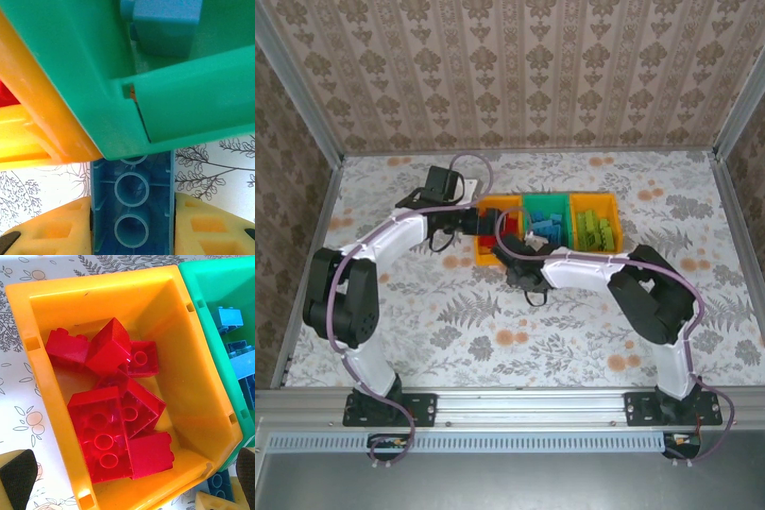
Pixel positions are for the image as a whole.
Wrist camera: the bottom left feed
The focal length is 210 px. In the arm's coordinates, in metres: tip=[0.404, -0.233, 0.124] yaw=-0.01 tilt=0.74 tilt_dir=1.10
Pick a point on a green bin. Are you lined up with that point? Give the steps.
Green bin: pixel (218, 353)
Going straight down, the gripper lands at: (106, 446)
Gap right in the image ~ 0.077 m
Gap up in the image ~ 0.066 m
Image right, in the arm's axes = (cos(yaw), sin(yaw)) = (cos(-0.01), sin(-0.01)) = (1.000, -0.010)
Image up, in the arm's axes = (-sin(yaw), cos(yaw)) = (0.010, 1.000)
Move = gap right * image right + gap up * image up = 0.077 * (1.000, -0.010) + 0.066 * (0.010, 1.000) = (0.078, 0.065) m
Target = tip + move = (0.404, -0.233) + (0.078, 0.065) = (0.482, -0.168) m
Length of the move = sqrt(0.078**2 + 0.065**2) = 0.102 m
Lined up (within 0.02 m)? 0.102 >= 0.02, so no
